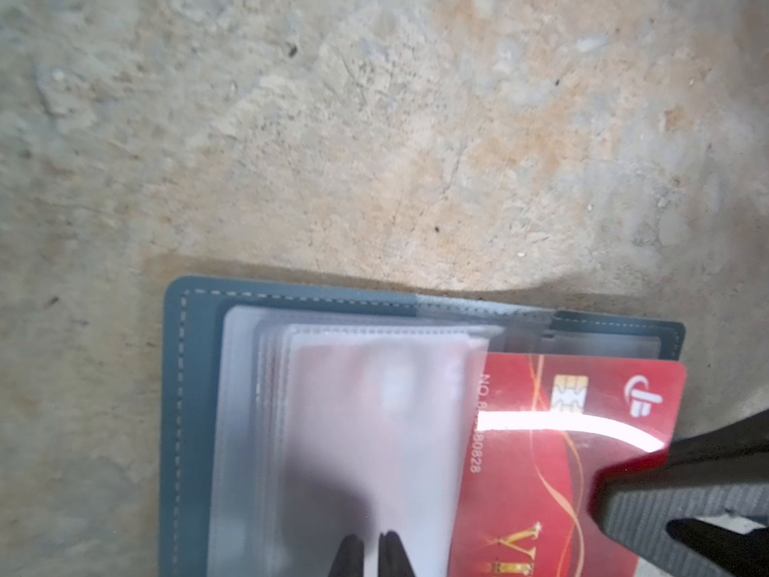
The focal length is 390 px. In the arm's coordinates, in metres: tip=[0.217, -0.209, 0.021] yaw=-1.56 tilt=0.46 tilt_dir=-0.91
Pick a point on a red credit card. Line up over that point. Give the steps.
Red credit card: pixel (573, 415)
Going straight down, the gripper lands at: (342, 512)
Error right in the picture ≈ 0.055 m
Error up in the picture ≈ 0.027 m
Picture right, in the arm's axes = (cos(yaw), sin(yaw)) = (cos(-1.56), sin(-1.56)) = (0.011, -1.000)
Picture up, in the arm's axes = (-sin(yaw), cos(yaw)) = (1.000, 0.011)
Move = error right × picture right + error up × picture up = 0.055 × (0.011, -1.000) + 0.027 × (1.000, 0.011) = (0.028, -0.055) m
Goal = tip + move = (0.217, -0.209) + (0.028, -0.055) = (0.245, -0.264) m
Length of the move = √(0.028² + (-0.055)²) = 0.062 m
Lined up before moving (within 0.02 m)? 0.062 ≥ 0.02, so no
